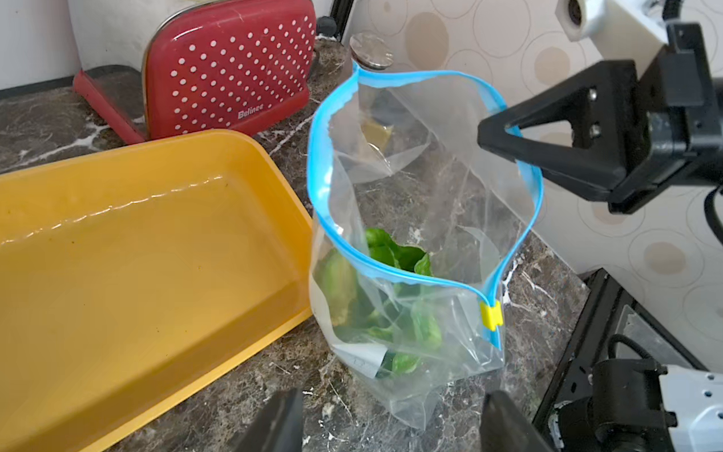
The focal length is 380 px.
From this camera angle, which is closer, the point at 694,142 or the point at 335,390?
the point at 694,142

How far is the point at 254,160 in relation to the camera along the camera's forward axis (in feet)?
1.606

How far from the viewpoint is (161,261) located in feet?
1.459

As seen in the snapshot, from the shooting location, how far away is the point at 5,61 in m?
0.503

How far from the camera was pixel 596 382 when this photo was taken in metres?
0.421

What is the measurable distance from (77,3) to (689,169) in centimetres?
56.2

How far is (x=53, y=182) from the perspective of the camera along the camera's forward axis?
1.303ft

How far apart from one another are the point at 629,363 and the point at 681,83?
343mm

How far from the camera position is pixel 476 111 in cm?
24.5

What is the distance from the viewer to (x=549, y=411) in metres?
0.496

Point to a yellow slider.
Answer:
(491, 315)

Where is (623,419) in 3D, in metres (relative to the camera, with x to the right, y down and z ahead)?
(0.261, 0.178, 0.377)

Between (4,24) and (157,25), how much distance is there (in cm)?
24.9

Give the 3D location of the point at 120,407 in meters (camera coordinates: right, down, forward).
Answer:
(-0.211, 0.148, 0.370)

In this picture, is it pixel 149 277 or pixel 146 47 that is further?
pixel 149 277

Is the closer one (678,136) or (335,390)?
(678,136)

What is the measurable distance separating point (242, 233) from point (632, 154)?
424 mm

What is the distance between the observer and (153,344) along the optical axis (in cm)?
40.2
